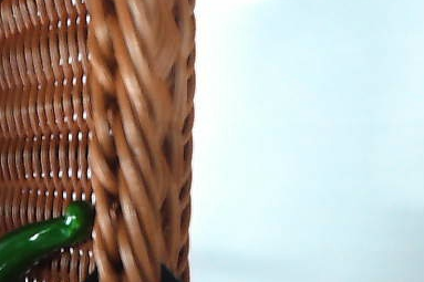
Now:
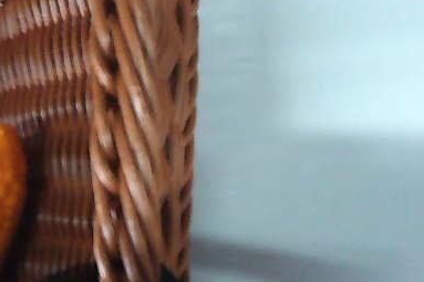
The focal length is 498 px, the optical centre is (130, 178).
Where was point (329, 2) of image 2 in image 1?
[360, 141]
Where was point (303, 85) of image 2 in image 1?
[341, 187]
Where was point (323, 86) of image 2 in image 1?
[353, 189]
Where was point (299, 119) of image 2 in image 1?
[337, 207]
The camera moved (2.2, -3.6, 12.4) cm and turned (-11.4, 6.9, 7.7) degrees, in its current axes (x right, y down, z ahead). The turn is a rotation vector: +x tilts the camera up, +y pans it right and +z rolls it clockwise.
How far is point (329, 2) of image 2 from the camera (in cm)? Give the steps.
Same point in image 1: (360, 141)
Lens distortion: small
Without the rotation = (360, 141) rotated by (11.4, -6.9, -7.7) degrees = (285, 16)
Parallax in x = 285 - 329 = -44 px
Pixels from centre = 285 - 130 = 155 px
Depth = (focal length * move right - pixels from centre * move ahead) / parallax = (498 * 2.2 - 155 * 12.4) / (-44) = (1095.6 - 1922) / (-44) = -826.4 / (-44) = 18.8 cm
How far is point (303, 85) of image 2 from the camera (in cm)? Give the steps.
Same point in image 1: (341, 187)
Lens distortion: small
Without the rotation = (341, 187) rotated by (11.4, -6.9, -7.7) degrees = (270, 65)
Parallax in x = 270 - 303 = -33 px
Pixels from centre = 270 - 130 = 140 px
Depth = (focal length * move right - pixels from centre * move ahead) / parallax = (498 * 2.2 - 140 * 12.4) / (-33) = (1095.6 - 1736) / (-33) = -640.4 / (-33) = 19.4 cm
